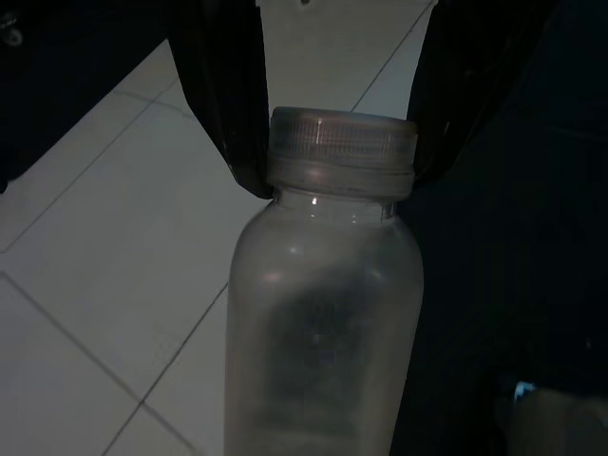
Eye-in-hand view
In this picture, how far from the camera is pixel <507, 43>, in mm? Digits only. 63
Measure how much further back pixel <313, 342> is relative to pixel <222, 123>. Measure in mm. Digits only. 28
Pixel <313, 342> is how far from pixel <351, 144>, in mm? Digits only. 52
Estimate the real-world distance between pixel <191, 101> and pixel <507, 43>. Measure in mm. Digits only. 57
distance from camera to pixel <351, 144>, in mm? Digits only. 78
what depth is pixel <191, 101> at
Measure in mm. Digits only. 72
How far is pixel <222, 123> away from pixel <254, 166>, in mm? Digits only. 13
